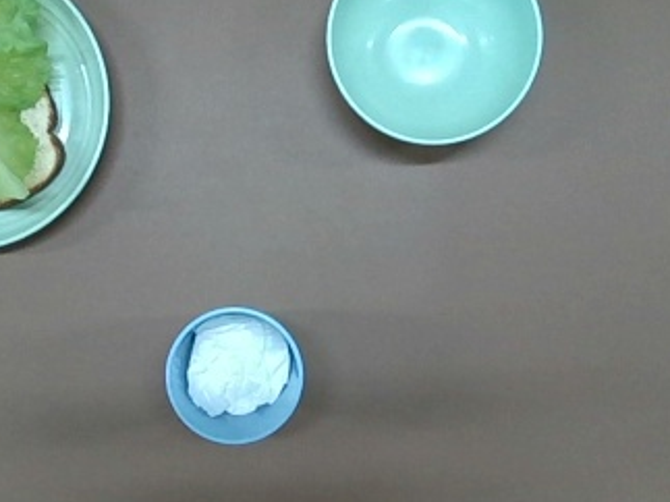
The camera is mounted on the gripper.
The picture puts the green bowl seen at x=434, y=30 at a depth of 541 mm.
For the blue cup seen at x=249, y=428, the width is 89 mm.
